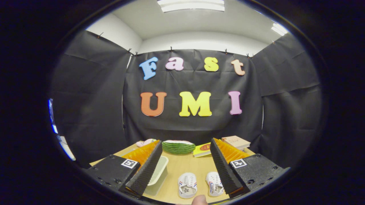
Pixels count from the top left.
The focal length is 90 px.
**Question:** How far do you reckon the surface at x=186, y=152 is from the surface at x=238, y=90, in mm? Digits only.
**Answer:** 886

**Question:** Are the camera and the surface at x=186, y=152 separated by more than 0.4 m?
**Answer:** yep

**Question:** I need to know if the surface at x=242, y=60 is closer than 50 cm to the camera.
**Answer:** nope

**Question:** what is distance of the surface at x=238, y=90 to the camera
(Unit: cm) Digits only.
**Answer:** 88.3

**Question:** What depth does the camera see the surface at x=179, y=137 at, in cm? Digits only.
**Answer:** 92.1

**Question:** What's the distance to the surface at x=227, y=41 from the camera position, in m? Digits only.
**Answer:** 1.178

